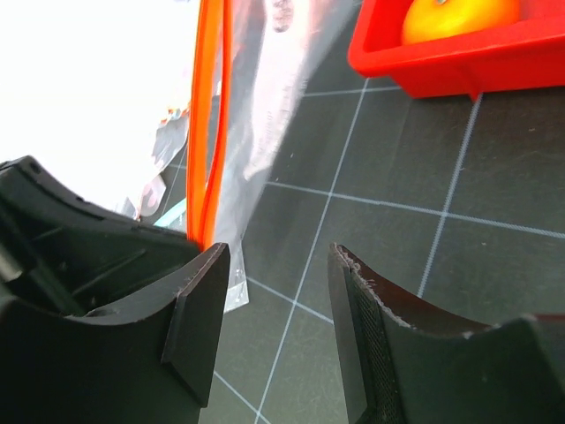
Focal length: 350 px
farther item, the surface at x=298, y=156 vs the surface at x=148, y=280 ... the surface at x=298, y=156
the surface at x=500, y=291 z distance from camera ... 217 mm
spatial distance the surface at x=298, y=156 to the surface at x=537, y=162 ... 214 mm
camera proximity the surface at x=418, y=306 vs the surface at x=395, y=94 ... the surface at x=418, y=306
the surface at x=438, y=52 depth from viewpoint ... 206 mm
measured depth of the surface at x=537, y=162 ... 223 mm
